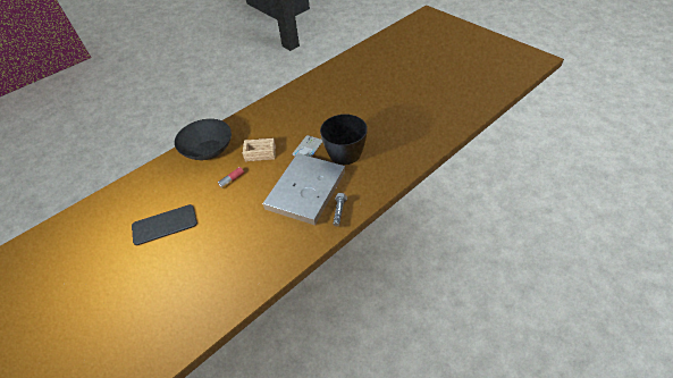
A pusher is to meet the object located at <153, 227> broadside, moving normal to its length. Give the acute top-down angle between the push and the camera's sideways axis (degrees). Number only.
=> 73
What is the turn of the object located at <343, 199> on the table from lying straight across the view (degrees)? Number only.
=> 81
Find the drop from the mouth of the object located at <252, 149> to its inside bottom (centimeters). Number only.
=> 2.2
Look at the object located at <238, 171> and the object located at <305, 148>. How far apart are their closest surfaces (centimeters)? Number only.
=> 13.9
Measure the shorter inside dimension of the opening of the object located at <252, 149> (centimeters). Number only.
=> 3.4
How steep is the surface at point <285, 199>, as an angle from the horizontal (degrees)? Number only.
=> 0
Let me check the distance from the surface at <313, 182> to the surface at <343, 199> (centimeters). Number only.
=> 9.1
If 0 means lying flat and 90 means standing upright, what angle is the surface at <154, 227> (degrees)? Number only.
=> 0
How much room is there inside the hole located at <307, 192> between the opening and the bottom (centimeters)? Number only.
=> 0.3
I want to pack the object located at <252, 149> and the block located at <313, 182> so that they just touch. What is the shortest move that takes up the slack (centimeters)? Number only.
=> 6.2
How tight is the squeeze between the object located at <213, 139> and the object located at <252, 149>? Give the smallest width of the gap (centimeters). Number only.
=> 3.5
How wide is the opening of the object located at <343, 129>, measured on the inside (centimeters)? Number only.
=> 11.6
